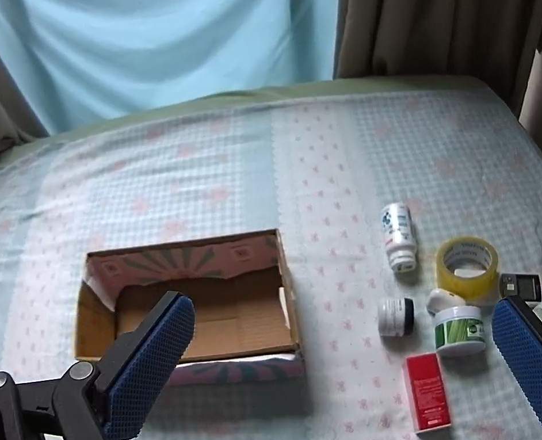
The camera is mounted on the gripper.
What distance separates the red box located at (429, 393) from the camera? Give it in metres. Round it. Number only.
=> 0.38
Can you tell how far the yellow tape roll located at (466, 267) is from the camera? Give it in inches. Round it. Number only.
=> 20
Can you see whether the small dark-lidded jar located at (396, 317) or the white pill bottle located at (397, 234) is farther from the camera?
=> white pill bottle
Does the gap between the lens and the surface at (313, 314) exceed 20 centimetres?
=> yes
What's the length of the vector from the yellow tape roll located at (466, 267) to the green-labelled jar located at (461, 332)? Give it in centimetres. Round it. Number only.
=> 15
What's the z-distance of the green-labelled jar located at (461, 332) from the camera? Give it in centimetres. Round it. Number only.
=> 39
